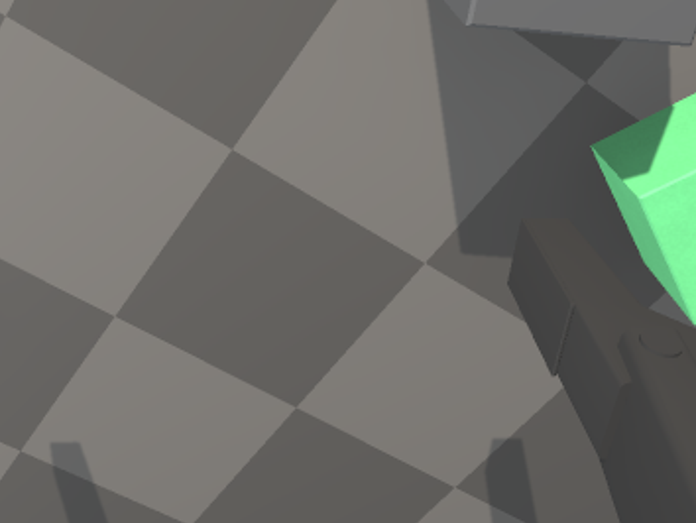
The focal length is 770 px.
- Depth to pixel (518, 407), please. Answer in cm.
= 21.6
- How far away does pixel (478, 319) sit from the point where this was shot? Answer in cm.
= 19.8
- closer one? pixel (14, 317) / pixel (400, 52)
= pixel (400, 52)
